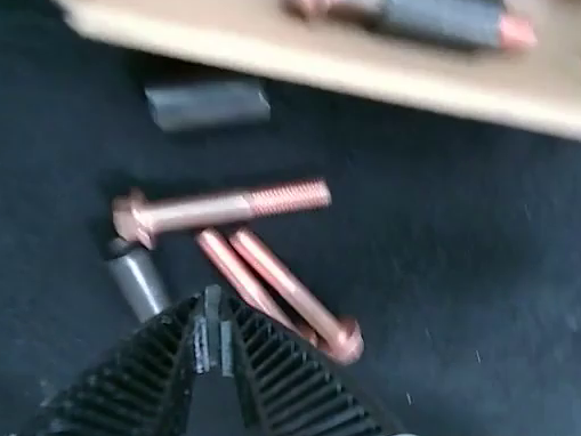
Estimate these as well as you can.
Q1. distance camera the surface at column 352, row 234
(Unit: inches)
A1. That's 7.3 inches.

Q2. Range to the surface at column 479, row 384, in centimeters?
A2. Close to 22.5 centimeters.

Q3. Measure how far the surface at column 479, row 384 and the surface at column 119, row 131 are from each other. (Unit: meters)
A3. roughly 0.178 meters

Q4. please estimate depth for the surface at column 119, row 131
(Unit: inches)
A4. Roughly 6.6 inches.

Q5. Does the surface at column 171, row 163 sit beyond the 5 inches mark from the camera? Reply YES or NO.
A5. YES.

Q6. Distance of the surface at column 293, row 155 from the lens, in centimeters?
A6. I'd say 17.1 centimeters.

